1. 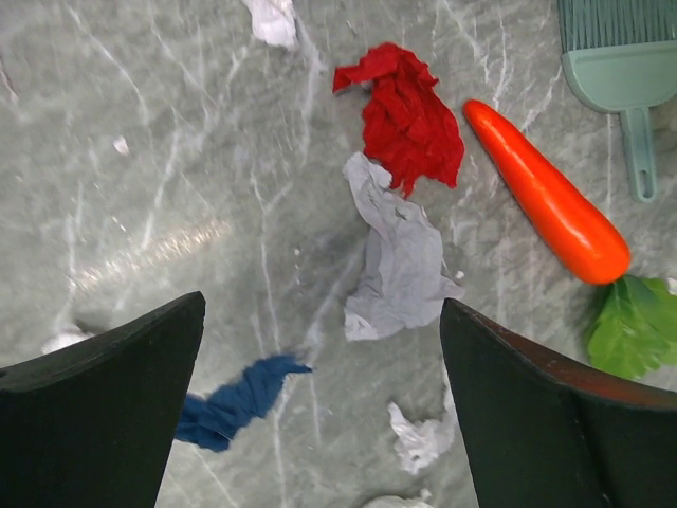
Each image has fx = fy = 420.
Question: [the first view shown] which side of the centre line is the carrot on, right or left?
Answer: right

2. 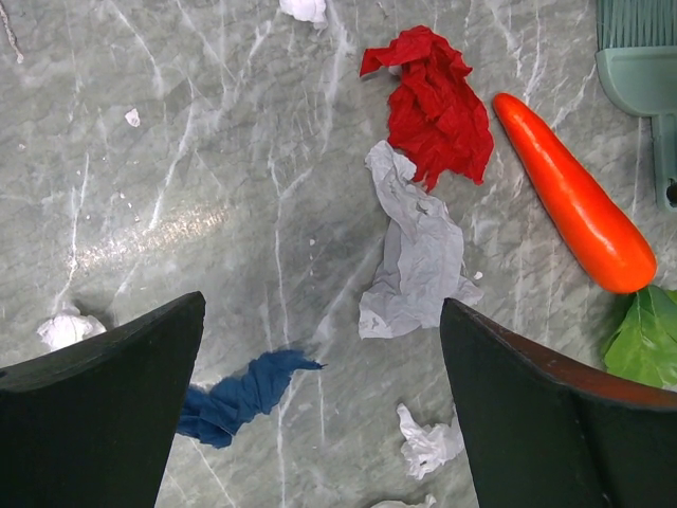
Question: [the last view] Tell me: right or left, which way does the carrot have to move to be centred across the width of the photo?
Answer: left

